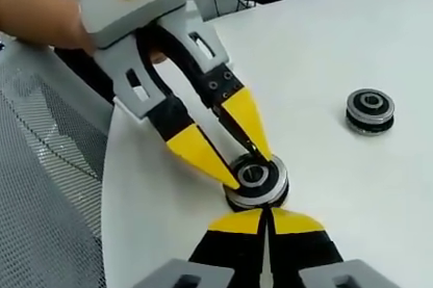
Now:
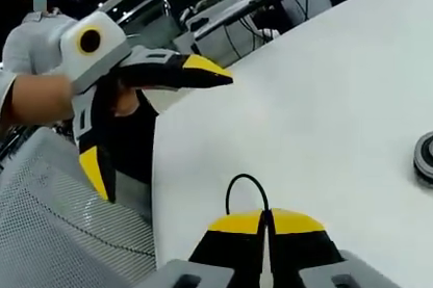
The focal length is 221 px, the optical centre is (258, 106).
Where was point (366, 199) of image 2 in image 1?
[300, 128]
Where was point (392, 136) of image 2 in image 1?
[334, 91]
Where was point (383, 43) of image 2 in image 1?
[351, 28]
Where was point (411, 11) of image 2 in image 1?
[388, 13]
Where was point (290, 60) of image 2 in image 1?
[265, 25]
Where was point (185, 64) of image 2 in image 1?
moved
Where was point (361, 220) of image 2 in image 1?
[292, 143]
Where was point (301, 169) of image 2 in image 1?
hidden
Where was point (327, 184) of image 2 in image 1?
[269, 113]
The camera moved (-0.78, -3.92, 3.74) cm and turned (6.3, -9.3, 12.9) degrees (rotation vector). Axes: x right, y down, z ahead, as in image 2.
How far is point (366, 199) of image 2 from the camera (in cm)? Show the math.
Match in image 1: (300, 128)
Lens distortion: too large to triangulate
Depth by eye ~ 13.4 cm
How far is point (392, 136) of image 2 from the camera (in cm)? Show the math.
Match in image 1: (334, 91)
Lens distortion: too large to triangulate
Depth by eye ~ 16.4 cm
